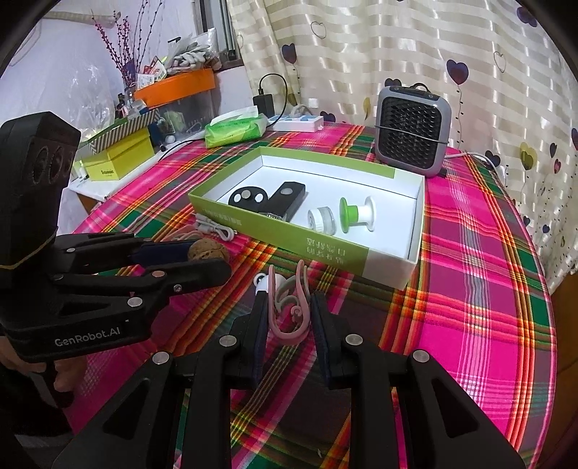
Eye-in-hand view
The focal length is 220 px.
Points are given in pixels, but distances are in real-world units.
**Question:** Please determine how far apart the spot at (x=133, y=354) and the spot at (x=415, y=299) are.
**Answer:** 0.236 metres

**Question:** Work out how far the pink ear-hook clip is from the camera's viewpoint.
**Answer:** 0.119 metres

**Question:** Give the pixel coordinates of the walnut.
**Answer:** (x=208, y=250)

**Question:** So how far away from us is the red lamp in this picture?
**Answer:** not in this picture

